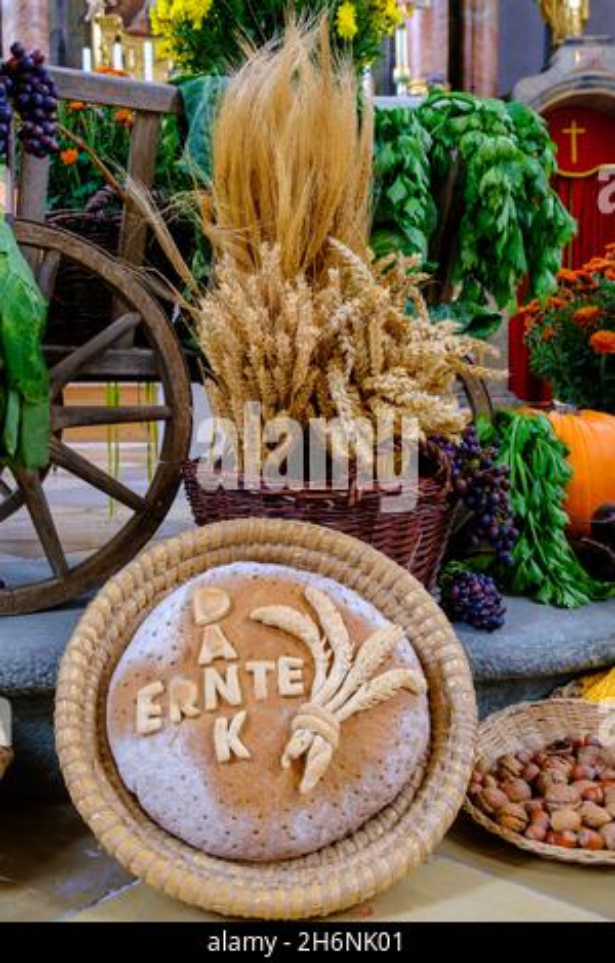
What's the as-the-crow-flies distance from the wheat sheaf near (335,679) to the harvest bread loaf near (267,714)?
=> 9 cm
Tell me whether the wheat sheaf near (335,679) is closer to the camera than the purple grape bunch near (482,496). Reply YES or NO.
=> YES
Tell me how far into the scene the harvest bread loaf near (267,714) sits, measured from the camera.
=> 199 cm
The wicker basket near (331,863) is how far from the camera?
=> 196 cm
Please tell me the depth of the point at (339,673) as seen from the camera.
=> 202 cm
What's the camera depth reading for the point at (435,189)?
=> 278 cm
